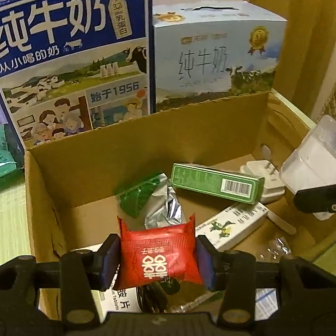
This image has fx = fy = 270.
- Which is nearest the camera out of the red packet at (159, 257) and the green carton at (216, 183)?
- The red packet.
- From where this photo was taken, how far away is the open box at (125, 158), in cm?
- The depth is 33.6 centimetres.
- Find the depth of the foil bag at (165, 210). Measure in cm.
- Depth: 33.2 centimetres.
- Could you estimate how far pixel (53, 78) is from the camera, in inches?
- Around 12.3 inches.
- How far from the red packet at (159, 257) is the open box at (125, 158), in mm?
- Best guess: 220 millimetres.
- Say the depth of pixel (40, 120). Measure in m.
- Close to 0.344 metres.
